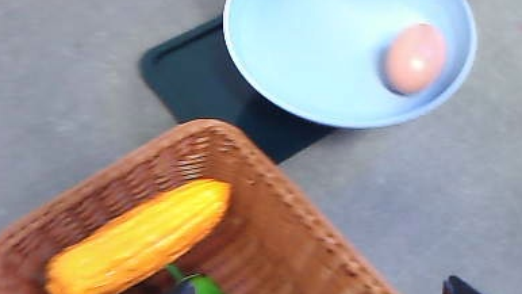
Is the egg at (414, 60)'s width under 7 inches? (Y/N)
Y.
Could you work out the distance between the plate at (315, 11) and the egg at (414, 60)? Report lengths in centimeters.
11.6 centimeters.
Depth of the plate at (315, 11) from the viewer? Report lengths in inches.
23.2 inches.
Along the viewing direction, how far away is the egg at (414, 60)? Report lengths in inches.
21.0 inches.
